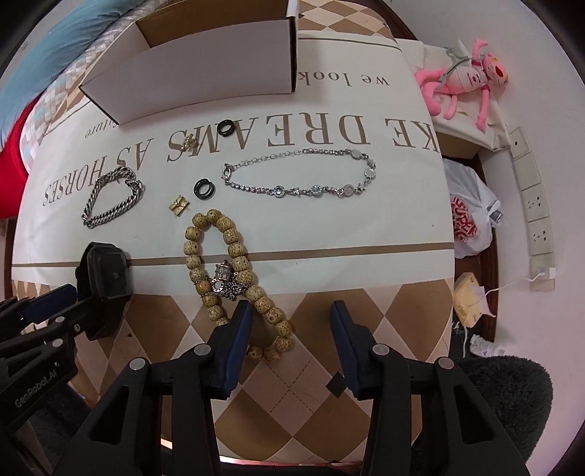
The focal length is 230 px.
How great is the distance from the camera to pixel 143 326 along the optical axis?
128 mm

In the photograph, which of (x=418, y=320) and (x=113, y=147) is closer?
(x=418, y=320)

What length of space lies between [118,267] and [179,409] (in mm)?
119

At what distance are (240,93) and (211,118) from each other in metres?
0.031

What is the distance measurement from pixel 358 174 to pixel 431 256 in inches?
2.90

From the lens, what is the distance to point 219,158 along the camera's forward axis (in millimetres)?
141

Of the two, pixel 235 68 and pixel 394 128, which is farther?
pixel 394 128

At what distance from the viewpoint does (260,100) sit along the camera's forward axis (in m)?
0.148

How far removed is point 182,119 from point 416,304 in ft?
0.730

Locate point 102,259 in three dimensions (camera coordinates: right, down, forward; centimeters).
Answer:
(-12.2, 0.7, 10.9)

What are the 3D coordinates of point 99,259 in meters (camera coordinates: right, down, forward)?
(-0.123, 0.007, 0.106)

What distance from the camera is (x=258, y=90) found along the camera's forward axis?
143 mm

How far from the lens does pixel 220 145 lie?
0.143m

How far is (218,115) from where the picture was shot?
0.147 meters

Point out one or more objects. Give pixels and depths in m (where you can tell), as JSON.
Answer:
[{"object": "pink plush toy", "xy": [464, 81]}, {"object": "thin silver necklace", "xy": [304, 176]}, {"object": "white plastic bag", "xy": [468, 216], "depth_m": 0.395}, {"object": "open white cardboard box", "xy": [205, 70], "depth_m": 0.114}, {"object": "wooden bead bracelet", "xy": [234, 271]}]

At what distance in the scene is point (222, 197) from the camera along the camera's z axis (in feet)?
0.452

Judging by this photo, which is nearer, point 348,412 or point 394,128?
point 348,412

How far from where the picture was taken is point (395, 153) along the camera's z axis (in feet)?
0.456
